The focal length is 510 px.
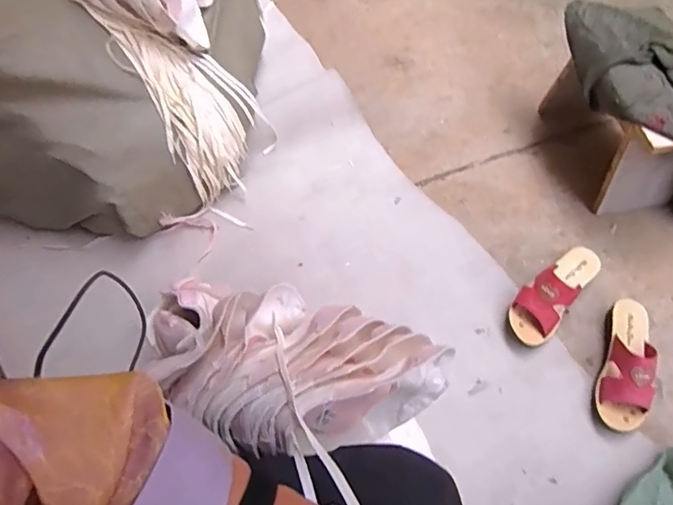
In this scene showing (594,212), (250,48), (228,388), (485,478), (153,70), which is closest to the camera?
(228,388)

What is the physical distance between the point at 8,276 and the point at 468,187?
2.890ft

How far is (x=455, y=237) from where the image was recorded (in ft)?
3.249

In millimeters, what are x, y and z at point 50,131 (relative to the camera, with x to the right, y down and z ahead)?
(-449, -190, 846)

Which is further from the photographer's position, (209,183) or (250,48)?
(250,48)

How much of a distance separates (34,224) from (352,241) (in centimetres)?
57.1

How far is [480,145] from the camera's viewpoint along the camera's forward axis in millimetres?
1091

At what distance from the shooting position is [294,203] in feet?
3.444

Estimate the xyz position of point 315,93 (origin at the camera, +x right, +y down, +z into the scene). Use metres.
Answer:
(-0.044, -0.343, 1.103)

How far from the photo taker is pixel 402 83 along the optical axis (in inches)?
46.41

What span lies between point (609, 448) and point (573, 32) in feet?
2.446

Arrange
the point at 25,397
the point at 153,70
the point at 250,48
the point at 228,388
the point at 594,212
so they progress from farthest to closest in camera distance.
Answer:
the point at 250,48, the point at 594,212, the point at 153,70, the point at 228,388, the point at 25,397

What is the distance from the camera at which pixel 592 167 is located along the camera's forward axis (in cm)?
104.8

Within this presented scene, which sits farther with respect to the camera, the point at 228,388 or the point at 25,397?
the point at 228,388

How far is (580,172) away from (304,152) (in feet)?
1.927

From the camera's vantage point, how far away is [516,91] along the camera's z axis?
1162mm

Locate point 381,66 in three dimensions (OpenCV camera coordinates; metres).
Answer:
(0.109, -0.440, 1.202)

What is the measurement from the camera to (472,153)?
108.2 centimetres

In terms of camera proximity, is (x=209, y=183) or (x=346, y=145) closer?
(x=209, y=183)

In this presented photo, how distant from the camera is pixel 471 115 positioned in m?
1.133

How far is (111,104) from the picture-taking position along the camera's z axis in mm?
868

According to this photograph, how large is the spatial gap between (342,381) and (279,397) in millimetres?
69

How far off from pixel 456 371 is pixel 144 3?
0.811m
